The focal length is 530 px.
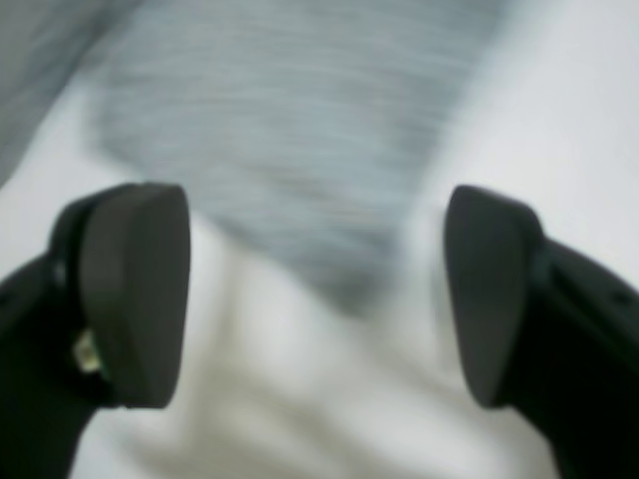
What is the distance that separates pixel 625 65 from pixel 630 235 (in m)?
0.050

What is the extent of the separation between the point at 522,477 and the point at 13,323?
0.135 metres

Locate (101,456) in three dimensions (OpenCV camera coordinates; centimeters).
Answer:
(-9.8, 9.7, 23.3)

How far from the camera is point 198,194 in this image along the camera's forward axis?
9.00 inches

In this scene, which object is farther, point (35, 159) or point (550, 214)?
point (35, 159)

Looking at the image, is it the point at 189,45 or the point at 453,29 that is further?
the point at 189,45

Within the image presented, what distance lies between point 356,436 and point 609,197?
106mm

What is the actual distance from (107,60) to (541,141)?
22.7cm

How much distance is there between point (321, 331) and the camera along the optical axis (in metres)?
0.187

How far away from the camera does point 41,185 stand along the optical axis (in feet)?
0.963

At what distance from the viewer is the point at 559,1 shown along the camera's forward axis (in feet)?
0.545

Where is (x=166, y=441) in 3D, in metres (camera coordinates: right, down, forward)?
(-0.063, 0.083, 0.216)

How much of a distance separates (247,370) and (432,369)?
0.073 metres

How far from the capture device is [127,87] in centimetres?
26.8

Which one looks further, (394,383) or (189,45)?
(189,45)

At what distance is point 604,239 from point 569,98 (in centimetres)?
4.4

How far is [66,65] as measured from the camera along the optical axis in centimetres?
30.1

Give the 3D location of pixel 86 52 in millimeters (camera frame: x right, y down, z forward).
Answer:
(-130, -104, 294)

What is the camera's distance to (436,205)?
17.3 cm

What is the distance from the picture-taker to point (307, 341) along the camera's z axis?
0.190 meters

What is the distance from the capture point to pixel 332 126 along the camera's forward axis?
20.0 cm

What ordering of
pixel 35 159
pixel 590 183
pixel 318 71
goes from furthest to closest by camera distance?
pixel 35 159 → pixel 318 71 → pixel 590 183

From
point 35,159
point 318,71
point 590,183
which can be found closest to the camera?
point 590,183
